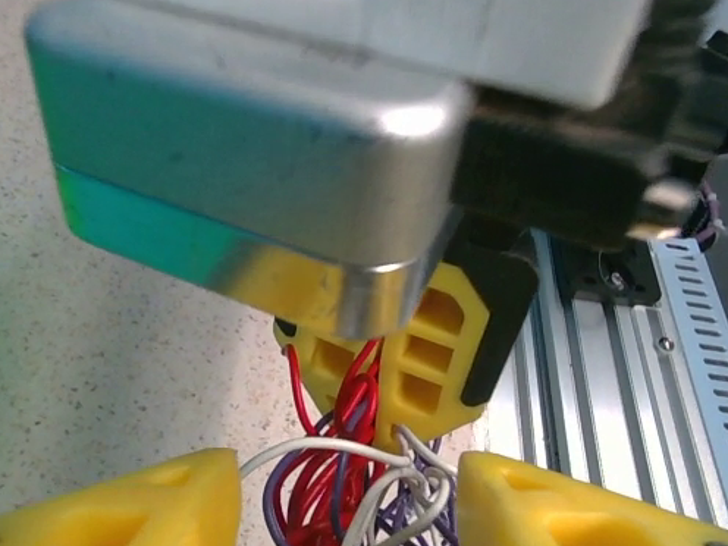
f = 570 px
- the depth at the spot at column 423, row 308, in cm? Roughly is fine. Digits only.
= 12
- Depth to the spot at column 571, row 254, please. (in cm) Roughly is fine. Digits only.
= 40
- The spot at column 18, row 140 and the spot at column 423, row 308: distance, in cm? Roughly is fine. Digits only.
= 40
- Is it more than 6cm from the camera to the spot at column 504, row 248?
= yes
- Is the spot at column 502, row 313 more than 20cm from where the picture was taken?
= no
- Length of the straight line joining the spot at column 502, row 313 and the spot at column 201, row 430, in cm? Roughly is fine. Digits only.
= 24
